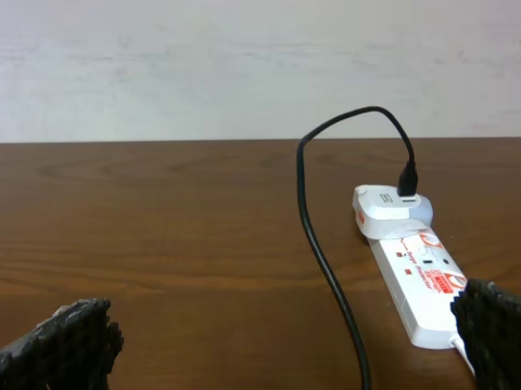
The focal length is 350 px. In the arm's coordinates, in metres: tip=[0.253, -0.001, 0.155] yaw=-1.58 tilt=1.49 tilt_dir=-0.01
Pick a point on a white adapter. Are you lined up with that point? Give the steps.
White adapter: at (421, 274)
Going straight down, the gripper lands: below the picture
Offset right in the picture ~ 0.130 m
Offset up in the picture ~ 0.165 m
Picture right, in the arm's axes = (cos(yaw), sin(yaw)) = (cos(-1.58), sin(-1.58)) = (-0.009, -1.000)
Picture up, in the arm's axes = (-sin(yaw), cos(yaw)) = (1.000, -0.009)
Move = offset right * picture right + offset up * picture up = 0.130 * (-0.009, -1.000) + 0.165 * (1.000, -0.009) = (0.164, -0.131) m
New position = tip + move = (0.253, -0.001) + (0.164, -0.131) = (0.417, -0.132) m
Distance to move = sqrt(0.164**2 + (-0.131)**2) = 0.210 m
Lined up (within 0.02 m)? 0.210 >= 0.02, so no
